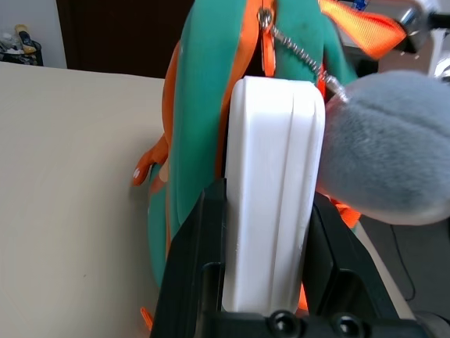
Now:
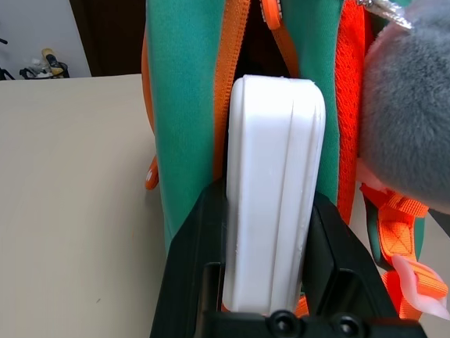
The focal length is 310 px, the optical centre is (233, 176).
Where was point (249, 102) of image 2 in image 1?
moved
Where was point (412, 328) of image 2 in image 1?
on the gripper
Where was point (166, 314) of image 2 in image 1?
on the gripper
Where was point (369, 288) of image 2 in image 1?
on the gripper
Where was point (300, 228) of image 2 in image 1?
moved
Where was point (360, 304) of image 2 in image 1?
on the gripper
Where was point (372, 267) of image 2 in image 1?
on the gripper
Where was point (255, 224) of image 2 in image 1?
moved
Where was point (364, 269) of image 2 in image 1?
on the gripper
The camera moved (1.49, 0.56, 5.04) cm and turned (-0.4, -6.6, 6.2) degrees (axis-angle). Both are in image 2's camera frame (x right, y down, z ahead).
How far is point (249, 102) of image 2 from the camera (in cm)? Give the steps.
In image 1: it moved, so can't triangulate
Estimated depth ≈ 9.5 cm
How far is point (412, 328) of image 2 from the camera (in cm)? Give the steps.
In image 1: it moves with the camera, so can't triangulate
Estimated depth ≈ 6.2 cm
